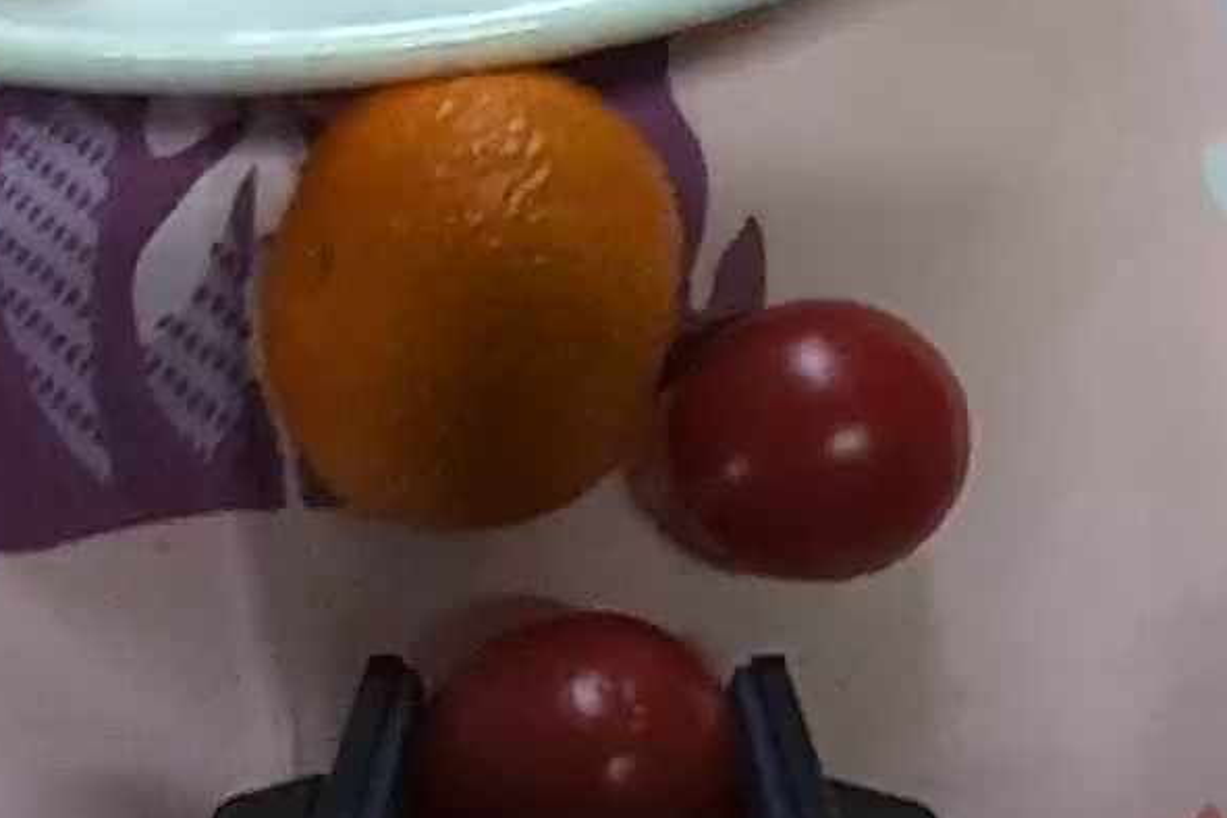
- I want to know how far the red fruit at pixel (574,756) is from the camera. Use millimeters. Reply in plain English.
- 104 millimeters, roughly.
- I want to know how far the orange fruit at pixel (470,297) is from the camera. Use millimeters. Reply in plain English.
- 110 millimeters, roughly.
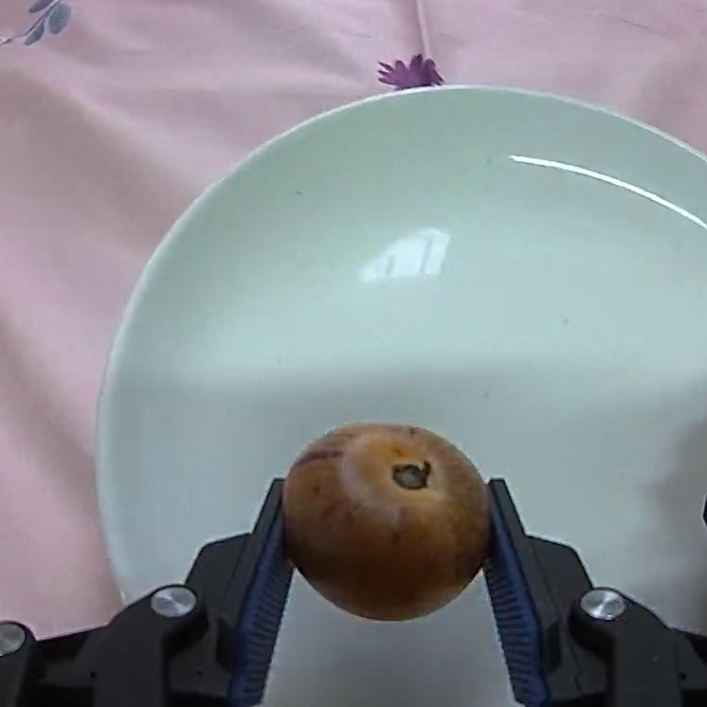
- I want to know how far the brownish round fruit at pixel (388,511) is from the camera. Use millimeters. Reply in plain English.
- 97 millimeters, roughly.
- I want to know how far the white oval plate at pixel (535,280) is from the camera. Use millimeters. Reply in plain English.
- 199 millimeters, roughly.
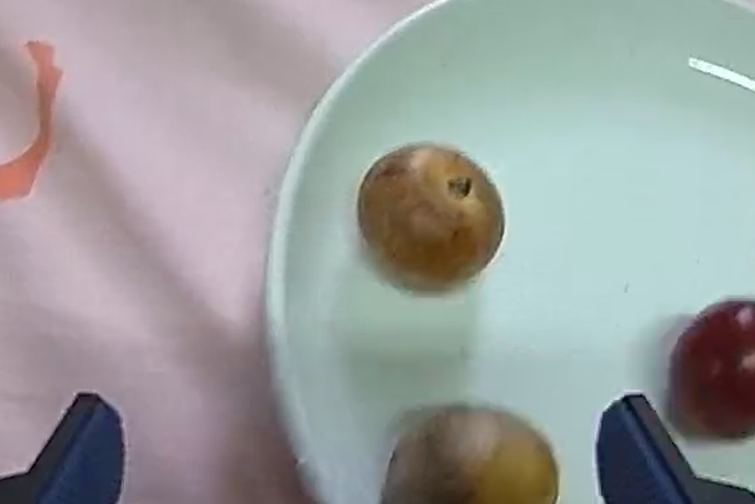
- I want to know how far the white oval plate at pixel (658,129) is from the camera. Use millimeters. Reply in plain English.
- 276 millimeters, roughly.
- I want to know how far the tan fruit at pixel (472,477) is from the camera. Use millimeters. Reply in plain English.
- 175 millimeters, roughly.
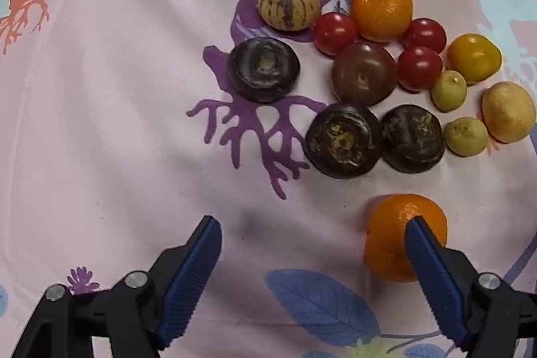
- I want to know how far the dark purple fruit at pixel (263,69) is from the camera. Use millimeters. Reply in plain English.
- 172 millimeters, roughly.
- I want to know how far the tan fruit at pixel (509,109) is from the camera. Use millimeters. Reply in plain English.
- 178 millimeters, roughly.
